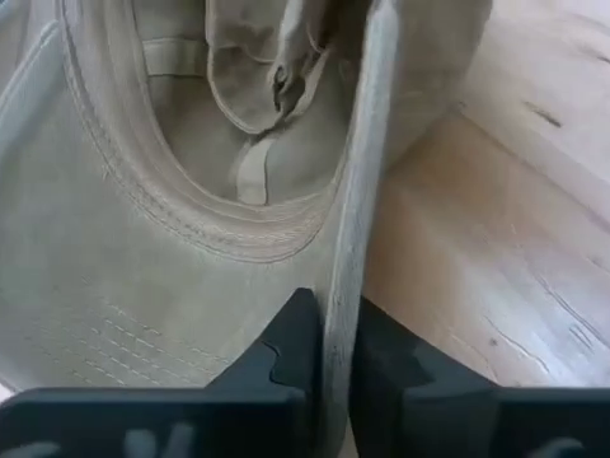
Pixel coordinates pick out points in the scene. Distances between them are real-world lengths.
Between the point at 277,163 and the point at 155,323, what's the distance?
Roughly 72 millimetres.

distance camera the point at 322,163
Somewhere near 146 millimetres.

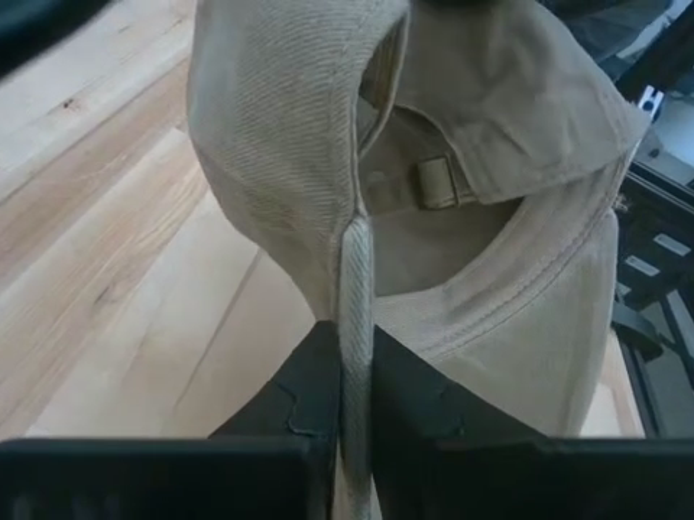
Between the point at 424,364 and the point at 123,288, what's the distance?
Roughly 176 millimetres.

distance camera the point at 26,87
Somewhere near 267 millimetres.

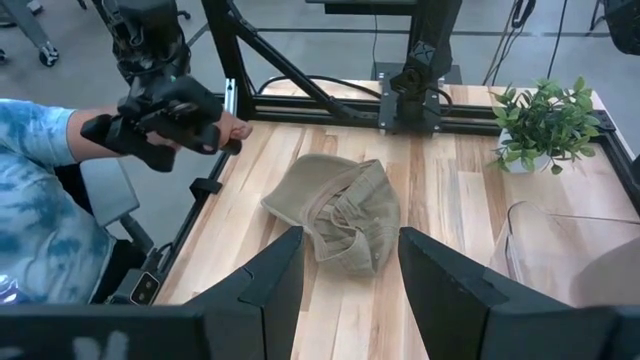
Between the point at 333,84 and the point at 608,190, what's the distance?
Roughly 591 millimetres.

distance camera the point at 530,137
Somewhere near 518 millimetres.

